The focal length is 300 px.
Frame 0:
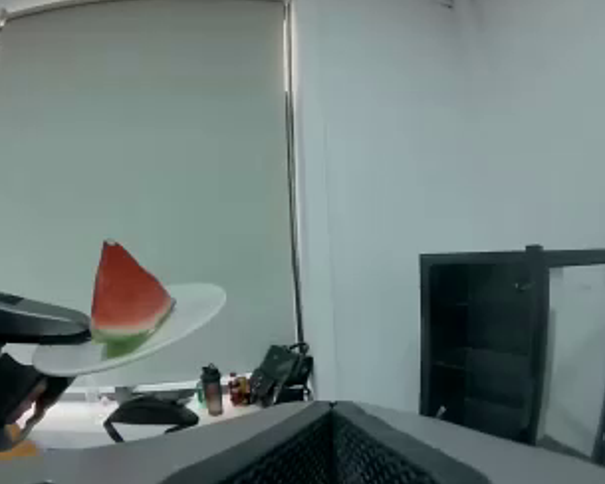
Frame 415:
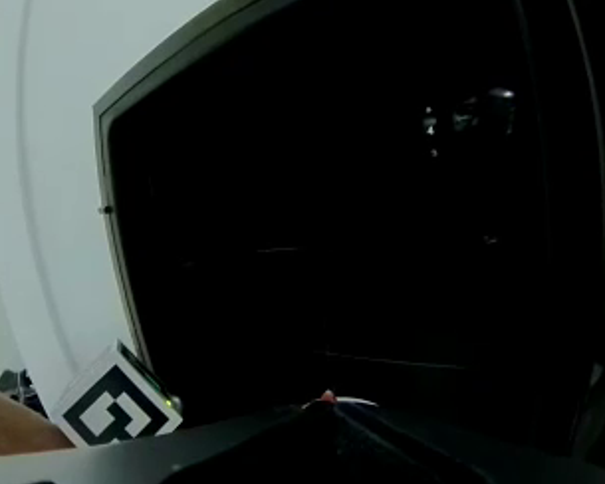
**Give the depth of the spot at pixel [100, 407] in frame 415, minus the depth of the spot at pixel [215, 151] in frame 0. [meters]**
-1.24 m

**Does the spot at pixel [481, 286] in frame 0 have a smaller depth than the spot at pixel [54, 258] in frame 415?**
no

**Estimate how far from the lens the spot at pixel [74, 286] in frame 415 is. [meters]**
approximately 0.56 m

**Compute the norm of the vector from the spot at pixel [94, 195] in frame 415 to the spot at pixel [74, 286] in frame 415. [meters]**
approximately 0.20 m

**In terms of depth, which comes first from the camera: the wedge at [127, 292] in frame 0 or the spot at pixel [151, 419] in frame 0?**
the wedge at [127, 292] in frame 0

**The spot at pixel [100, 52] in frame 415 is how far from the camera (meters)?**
approximately 0.55 m

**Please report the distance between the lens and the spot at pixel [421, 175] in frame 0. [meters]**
approximately 1.39 m

